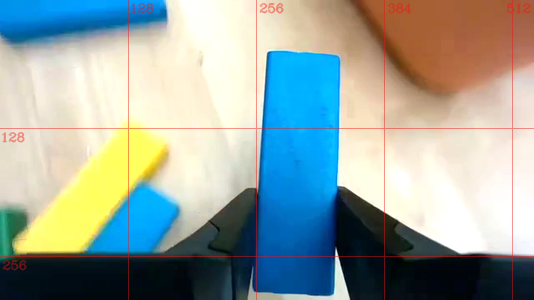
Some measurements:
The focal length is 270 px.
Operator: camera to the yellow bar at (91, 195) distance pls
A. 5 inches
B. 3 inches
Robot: A. 5 inches
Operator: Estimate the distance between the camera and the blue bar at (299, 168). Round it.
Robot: 4 inches
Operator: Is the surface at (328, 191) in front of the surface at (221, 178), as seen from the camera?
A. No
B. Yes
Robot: B. Yes
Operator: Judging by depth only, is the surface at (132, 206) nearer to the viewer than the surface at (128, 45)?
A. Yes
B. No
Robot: A. Yes
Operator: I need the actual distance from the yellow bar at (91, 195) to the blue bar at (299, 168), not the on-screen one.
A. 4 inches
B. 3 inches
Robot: A. 4 inches
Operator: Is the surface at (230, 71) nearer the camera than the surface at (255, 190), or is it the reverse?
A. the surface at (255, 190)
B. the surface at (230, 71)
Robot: A. the surface at (255, 190)
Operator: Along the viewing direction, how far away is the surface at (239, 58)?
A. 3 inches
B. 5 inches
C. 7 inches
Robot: C. 7 inches
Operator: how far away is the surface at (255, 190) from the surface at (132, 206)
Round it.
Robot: 3 inches
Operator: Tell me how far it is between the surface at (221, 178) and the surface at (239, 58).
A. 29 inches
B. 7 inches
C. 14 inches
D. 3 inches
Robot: D. 3 inches
